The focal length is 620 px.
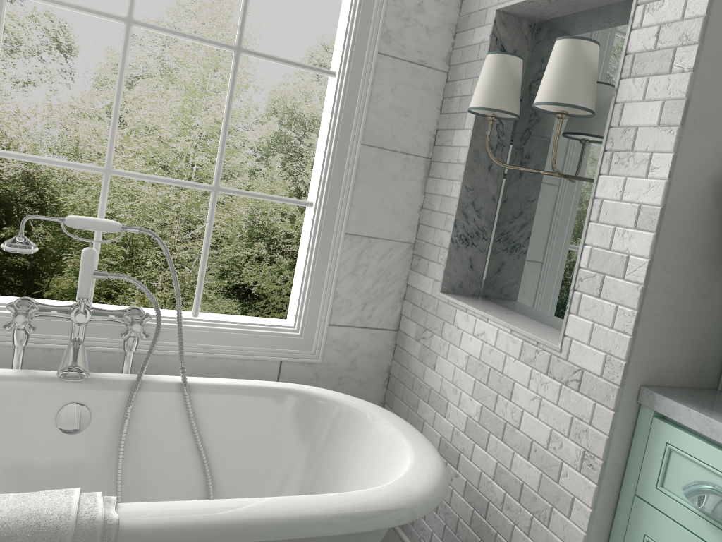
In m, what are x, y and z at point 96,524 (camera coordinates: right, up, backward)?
(-0.52, -0.55, -1.23)

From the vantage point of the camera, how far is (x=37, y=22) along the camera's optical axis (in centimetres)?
640

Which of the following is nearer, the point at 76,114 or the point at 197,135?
the point at 76,114

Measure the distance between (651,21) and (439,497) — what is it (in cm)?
140

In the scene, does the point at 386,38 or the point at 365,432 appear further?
the point at 386,38

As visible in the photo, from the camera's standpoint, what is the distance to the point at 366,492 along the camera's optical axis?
159 cm

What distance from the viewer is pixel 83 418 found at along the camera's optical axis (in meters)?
1.98

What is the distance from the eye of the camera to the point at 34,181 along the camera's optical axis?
6618 millimetres

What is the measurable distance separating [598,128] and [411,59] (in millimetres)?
847

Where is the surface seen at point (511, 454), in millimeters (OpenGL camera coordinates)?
(468, -653, -1942)

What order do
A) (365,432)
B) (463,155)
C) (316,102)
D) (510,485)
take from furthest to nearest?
(316,102), (463,155), (365,432), (510,485)

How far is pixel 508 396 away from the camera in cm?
199

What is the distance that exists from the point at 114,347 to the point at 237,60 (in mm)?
1141

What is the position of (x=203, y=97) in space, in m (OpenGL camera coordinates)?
(-1.80, 1.68, -7.14)

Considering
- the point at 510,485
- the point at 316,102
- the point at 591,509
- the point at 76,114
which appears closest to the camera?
the point at 591,509

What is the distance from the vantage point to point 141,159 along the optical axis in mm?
6989

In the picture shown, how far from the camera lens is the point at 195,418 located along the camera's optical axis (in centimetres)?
212

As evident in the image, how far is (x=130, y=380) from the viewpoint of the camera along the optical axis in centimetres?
204

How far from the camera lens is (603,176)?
5.72 feet

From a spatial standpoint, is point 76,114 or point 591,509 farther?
point 76,114

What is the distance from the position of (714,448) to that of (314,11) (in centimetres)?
699

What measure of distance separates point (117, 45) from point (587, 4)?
5.87 m

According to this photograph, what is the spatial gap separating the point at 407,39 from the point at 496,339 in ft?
4.10
